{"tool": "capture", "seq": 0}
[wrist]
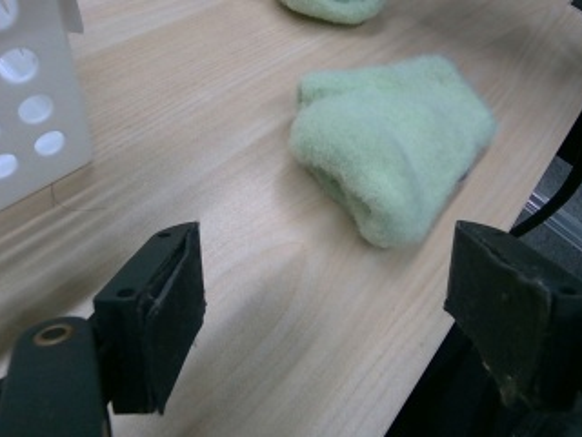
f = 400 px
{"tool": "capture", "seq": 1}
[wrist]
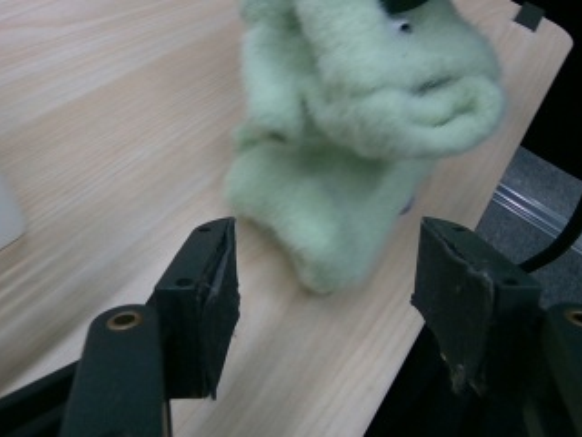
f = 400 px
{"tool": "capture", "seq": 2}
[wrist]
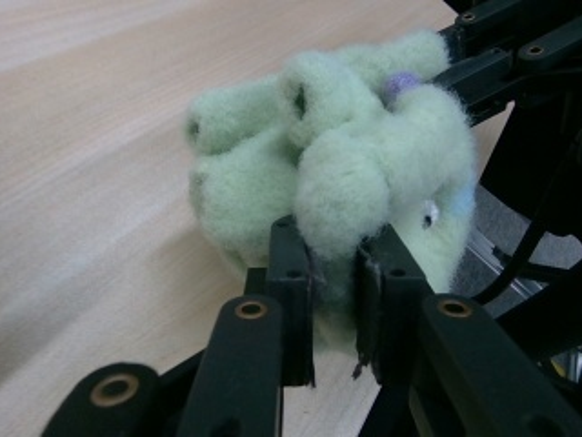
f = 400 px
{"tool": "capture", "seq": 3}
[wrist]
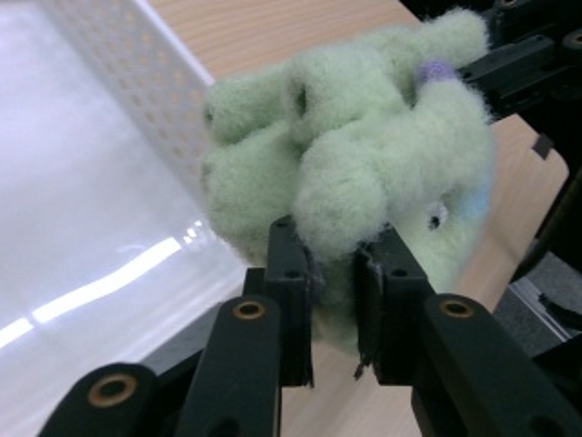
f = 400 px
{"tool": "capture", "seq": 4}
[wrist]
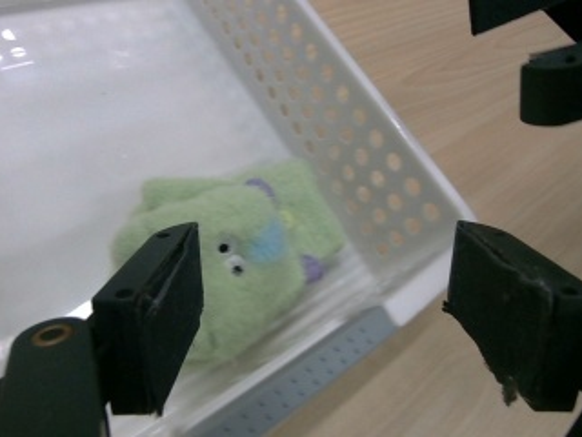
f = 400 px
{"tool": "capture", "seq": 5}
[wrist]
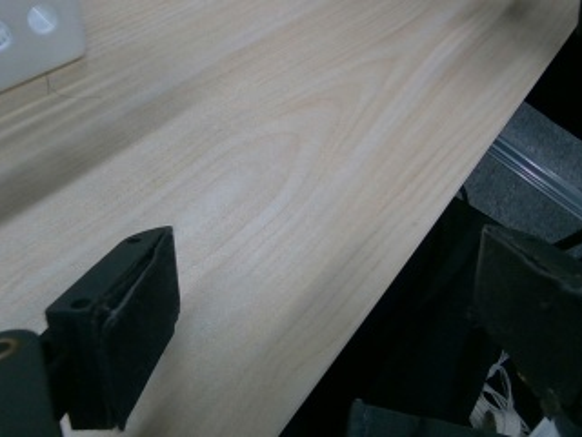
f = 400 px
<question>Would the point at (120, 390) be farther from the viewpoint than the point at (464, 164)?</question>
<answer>No.</answer>
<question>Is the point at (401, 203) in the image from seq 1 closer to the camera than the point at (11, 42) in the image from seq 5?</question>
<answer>No.</answer>
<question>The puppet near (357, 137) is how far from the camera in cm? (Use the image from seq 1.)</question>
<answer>About 11.9 centimeters.</answer>
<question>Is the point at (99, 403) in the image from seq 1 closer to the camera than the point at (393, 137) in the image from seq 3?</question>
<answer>Yes.</answer>
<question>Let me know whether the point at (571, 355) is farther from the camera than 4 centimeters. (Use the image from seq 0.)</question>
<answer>Yes.</answer>
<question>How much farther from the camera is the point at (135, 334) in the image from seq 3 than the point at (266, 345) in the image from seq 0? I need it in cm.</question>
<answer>7.7 centimeters.</answer>
